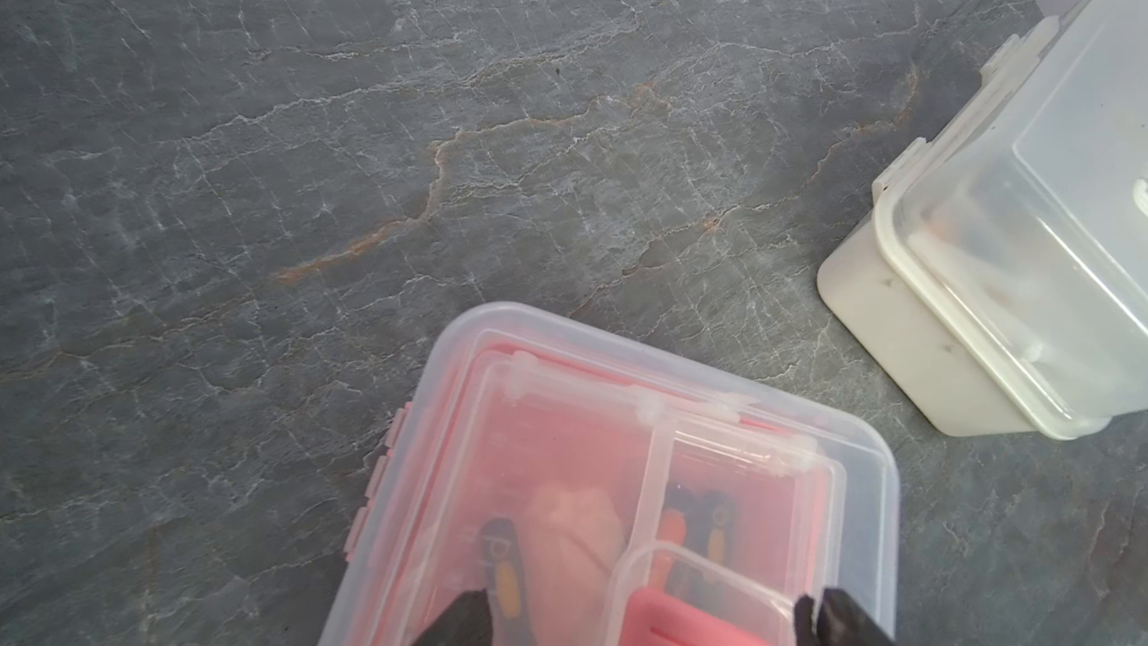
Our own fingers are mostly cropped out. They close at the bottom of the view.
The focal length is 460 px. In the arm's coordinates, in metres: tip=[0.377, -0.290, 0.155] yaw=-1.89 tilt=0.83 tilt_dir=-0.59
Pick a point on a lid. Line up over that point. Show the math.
Lid: pixel (1088, 221)
Spot straight below the gripper: (562, 563)
Gap right in the picture ≈ 0.194 m
Gap up in the picture ≈ 0.129 m
Picture right, in the arm's axes = (cos(yaw), sin(yaw)) = (cos(-1.89), sin(-1.89)) = (-0.314, -0.949)
Picture up, in the arm's axes = (-sin(yaw), cos(yaw)) = (0.949, -0.314)
Move = gap right · picture right + gap up · picture up = 0.194 · (-0.314, -0.949) + 0.129 · (0.949, -0.314) = (0.062, -0.225) m
Target = tip + move = (0.377, -0.290) + (0.062, -0.225) = (0.439, -0.515) m
Distance to move = √(0.062² + (-0.225)²) = 0.233 m
Lined up before the move (within 0.02 m)? 0.233 ≥ 0.02, so no
